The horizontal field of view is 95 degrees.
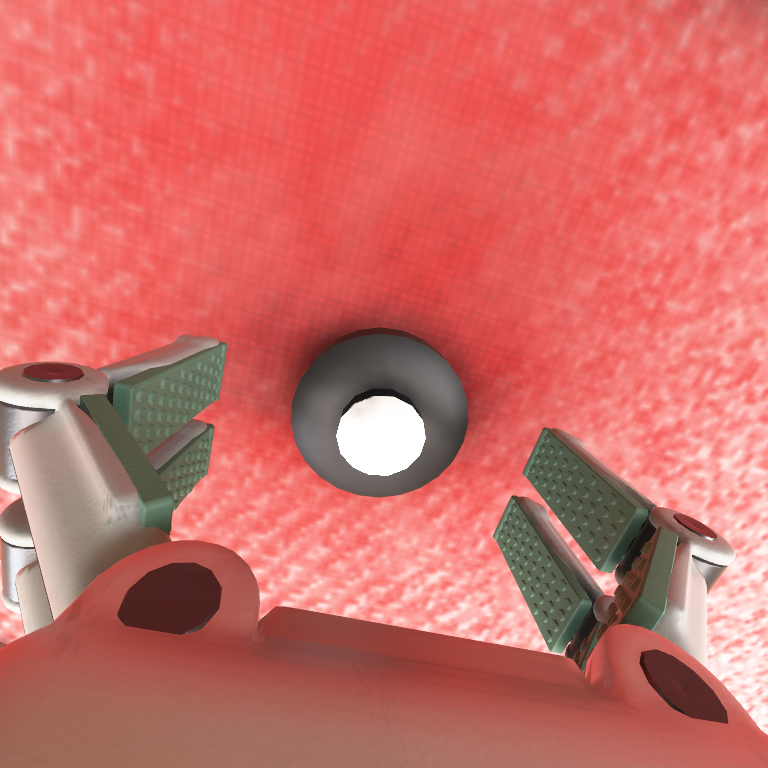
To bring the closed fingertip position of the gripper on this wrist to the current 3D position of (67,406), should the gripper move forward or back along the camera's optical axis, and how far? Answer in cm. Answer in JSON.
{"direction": "back", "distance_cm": 6.9}

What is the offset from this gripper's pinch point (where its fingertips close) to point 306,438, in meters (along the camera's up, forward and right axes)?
(0.003, 0.007, -0.026)

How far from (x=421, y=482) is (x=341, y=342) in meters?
0.066

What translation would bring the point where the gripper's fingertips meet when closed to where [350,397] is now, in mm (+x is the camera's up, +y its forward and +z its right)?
(19, 1, -9)

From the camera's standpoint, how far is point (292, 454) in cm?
15.7

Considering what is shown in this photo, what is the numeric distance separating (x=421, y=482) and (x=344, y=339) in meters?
0.066

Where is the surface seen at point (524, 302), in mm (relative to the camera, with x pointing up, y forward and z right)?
(33, 140, 56)

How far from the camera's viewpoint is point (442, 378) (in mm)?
129

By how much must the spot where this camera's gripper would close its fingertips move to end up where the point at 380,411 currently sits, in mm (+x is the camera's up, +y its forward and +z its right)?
(14, -5, 2)

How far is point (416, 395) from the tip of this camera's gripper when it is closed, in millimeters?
25

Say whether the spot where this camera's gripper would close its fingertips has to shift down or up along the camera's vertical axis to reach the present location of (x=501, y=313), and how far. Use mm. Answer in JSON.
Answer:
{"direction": "up", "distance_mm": 52}

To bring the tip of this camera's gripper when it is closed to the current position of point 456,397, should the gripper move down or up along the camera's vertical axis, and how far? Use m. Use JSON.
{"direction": "up", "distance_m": 0.019}

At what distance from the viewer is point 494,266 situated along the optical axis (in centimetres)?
13.5

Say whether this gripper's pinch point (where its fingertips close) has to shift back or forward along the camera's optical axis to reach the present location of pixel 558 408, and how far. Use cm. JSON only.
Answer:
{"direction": "forward", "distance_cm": 2.8}

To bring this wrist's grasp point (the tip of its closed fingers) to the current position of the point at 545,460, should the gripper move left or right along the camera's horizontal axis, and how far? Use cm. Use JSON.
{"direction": "right", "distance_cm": 5.9}

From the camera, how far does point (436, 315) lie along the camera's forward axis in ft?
0.459

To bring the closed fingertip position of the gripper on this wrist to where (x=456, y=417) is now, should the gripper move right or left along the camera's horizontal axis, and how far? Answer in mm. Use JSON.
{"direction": "right", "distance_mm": 31}

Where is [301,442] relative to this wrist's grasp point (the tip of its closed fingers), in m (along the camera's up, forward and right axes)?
(0.001, 0.010, -0.029)

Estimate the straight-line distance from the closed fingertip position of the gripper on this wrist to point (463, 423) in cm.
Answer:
3.7

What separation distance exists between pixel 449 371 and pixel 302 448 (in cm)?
6.5
